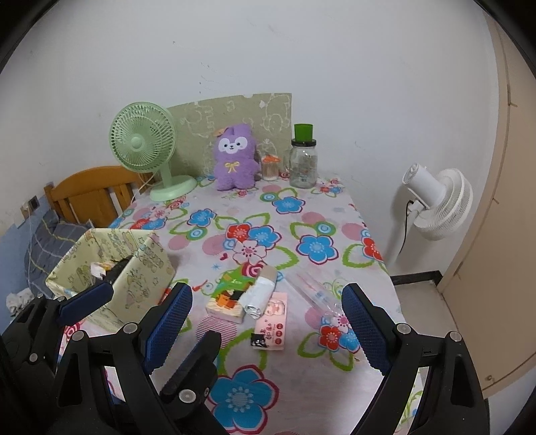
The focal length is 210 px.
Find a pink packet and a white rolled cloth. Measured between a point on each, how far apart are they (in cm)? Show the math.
Pink packet: at (273, 320), depth ≈ 25.9 cm
White rolled cloth: at (260, 296), depth ≈ 26.9 cm
Gap across the image ≈ 3.6 cm
Depth gap = 26.9 − 25.9 = 1.0 cm
Distance = √(gap across the image² + depth gap²) = √(3.6² + 1.0²) = 3.7 cm
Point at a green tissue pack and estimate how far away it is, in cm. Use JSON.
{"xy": [228, 296], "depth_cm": 27.5}
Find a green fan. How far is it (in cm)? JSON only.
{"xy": [144, 147], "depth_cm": 45.2}
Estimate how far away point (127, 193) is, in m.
0.76
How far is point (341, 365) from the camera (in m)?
0.20
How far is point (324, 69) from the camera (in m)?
0.49
